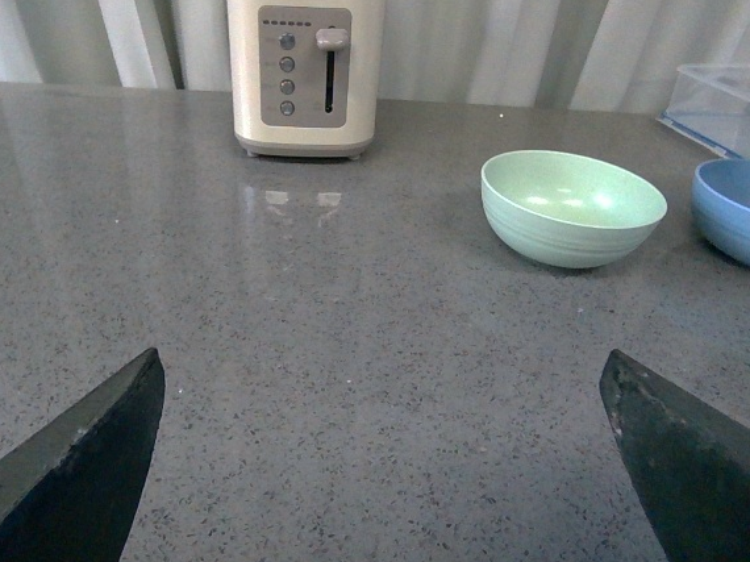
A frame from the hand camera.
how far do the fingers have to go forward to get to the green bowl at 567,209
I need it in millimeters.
I'd say 347mm.
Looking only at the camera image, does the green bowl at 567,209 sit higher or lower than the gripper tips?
The green bowl at 567,209 is higher in the camera image.
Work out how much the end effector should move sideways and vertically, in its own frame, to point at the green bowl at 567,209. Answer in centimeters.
Move 20.5cm to the right and 12.7cm down.
